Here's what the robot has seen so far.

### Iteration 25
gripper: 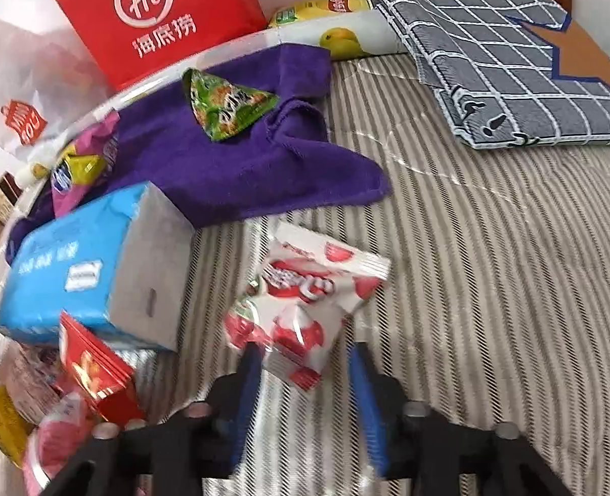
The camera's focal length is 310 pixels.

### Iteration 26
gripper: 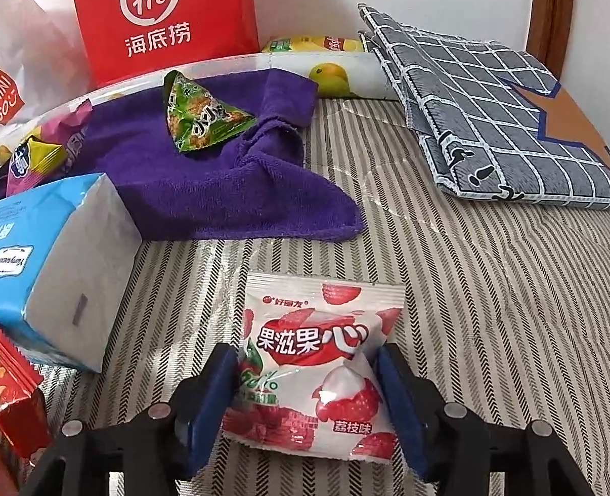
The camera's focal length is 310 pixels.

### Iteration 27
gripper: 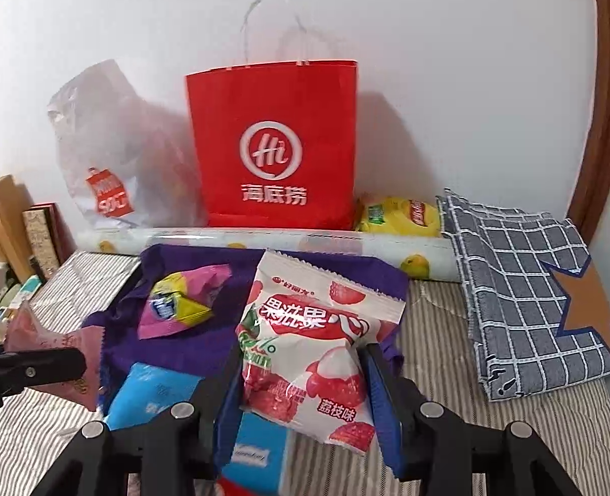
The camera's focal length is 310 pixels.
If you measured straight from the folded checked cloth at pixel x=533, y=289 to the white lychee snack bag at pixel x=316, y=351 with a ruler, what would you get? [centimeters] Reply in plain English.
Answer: A straight line from the folded checked cloth at pixel x=533, y=289 to the white lychee snack bag at pixel x=316, y=351 would be 38.5 centimetres long.
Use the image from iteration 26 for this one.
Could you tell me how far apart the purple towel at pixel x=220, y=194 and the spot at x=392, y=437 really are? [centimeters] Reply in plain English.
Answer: In the real scene, the purple towel at pixel x=220, y=194 and the spot at x=392, y=437 are separated by 13.0 centimetres, point to point.
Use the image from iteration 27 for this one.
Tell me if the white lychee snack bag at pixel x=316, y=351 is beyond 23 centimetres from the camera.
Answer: Nope.
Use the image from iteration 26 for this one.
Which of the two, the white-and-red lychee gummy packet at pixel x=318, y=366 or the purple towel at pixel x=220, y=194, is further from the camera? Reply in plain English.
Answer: Of the two, the white-and-red lychee gummy packet at pixel x=318, y=366 and the purple towel at pixel x=220, y=194, the farther is the purple towel.
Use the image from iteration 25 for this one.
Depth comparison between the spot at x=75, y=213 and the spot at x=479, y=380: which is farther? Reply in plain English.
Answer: Out of the spot at x=75, y=213 and the spot at x=479, y=380, the one further from the camera is the spot at x=75, y=213.
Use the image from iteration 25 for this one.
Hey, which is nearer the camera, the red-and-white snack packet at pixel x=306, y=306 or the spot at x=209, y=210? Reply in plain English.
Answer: Of the two, the red-and-white snack packet at pixel x=306, y=306 and the spot at x=209, y=210, the one nearest the camera is the red-and-white snack packet at pixel x=306, y=306.
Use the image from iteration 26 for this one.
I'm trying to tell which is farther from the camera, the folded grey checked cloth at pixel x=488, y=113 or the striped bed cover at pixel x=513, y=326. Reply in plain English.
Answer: Of the pair the folded grey checked cloth at pixel x=488, y=113 and the striped bed cover at pixel x=513, y=326, the one farther out is the folded grey checked cloth.
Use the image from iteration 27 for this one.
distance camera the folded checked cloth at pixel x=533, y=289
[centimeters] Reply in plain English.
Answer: The depth at the folded checked cloth at pixel x=533, y=289 is 33.4 centimetres.
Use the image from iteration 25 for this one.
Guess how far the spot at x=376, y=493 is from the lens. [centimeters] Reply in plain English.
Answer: Looking through the camera, the spot at x=376, y=493 is about 9.8 centimetres away.
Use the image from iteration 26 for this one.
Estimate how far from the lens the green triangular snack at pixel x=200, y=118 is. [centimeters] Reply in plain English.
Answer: The distance from the camera to the green triangular snack at pixel x=200, y=118 is 21.6 centimetres.
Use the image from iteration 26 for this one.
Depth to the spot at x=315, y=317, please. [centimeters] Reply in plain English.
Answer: The spot at x=315, y=317 has a depth from the camera of 10.9 centimetres.
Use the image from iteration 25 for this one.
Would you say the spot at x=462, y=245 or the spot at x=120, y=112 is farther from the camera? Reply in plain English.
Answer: Comparing the spot at x=462, y=245 with the spot at x=120, y=112, the object at greater depth is the spot at x=120, y=112.
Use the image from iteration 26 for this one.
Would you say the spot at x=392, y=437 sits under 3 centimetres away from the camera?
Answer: Nope.
